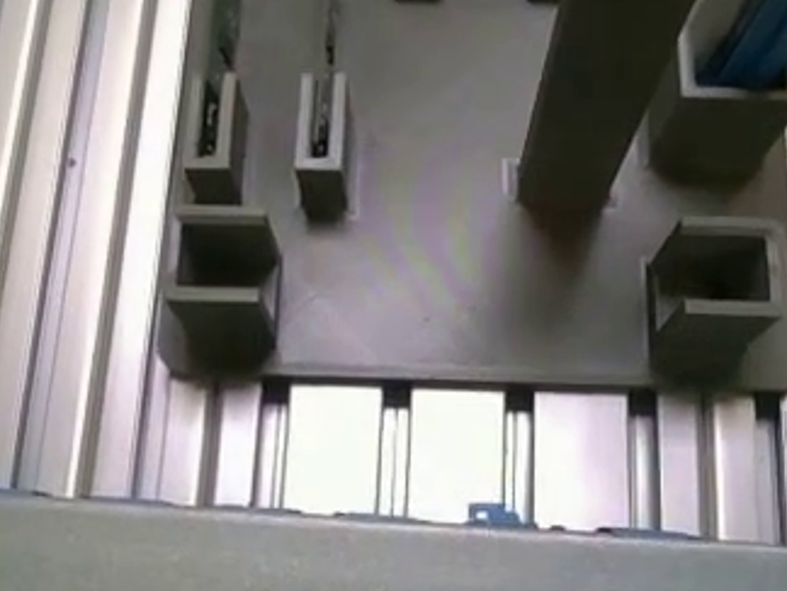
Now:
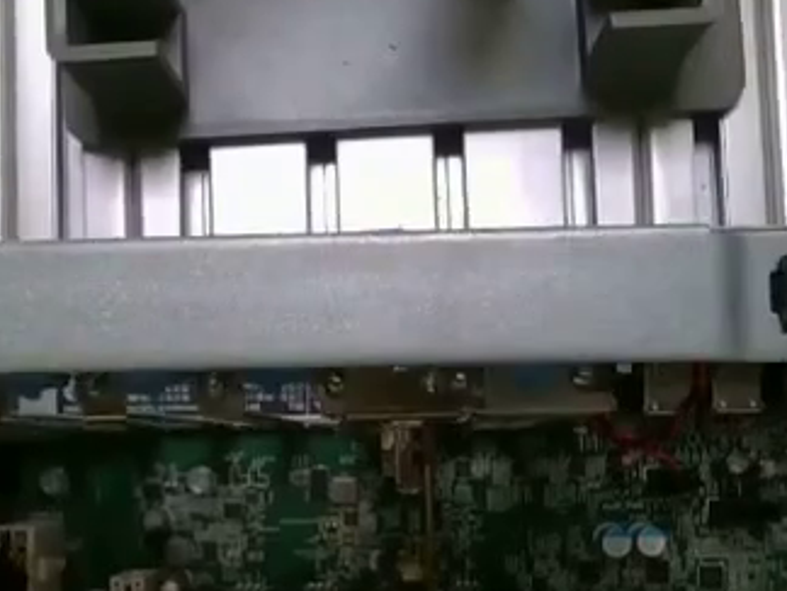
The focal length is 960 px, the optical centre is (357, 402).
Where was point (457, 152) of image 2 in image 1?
[527, 408]
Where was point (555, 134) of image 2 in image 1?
[621, 400]
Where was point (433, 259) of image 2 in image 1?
[564, 559]
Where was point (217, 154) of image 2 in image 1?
[297, 391]
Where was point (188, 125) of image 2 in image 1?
[274, 363]
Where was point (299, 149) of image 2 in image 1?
[376, 393]
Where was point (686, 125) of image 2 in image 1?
[748, 402]
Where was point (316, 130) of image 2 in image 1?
[396, 377]
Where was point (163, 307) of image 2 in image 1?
[301, 583]
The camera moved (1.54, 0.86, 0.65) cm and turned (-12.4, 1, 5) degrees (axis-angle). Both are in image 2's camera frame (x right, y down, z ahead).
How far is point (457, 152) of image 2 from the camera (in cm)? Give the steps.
Match in image 1: (527, 408)
Lens distortion: small
Corrected for the turn = (527, 408) rotated by (12.4, -1, -5) degrees = (504, 183)
Shift in x = 504 - 457 = 47 px
Pixels from centre = 504 - 357 = 147 px
Depth = (focal length * move right - pixels from centre * move ahead) / shift = (960 * 1.54 - 147 * 0.65) / 47 = (1478.4 - 95.55) / 47 = 1382.85 / 47 = 29.4 cm
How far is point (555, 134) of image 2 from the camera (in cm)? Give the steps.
Match in image 1: (621, 400)
Lens distortion: small
Corrected for the turn = (621, 400) rotated by (12.4, -1, -5) degrees = (599, 166)
Shift in x = 599 - 555 = 44 px
Pixels from centre = 599 - 357 = 242 px
Depth = (focal length * move right - pixels from centre * move ahead) / shift = (960 * 1.54 - 242 * 0.65) / 44 = (1478.4 - 157.3) / 44 = 1321.1 / 44 = 30.0 cm
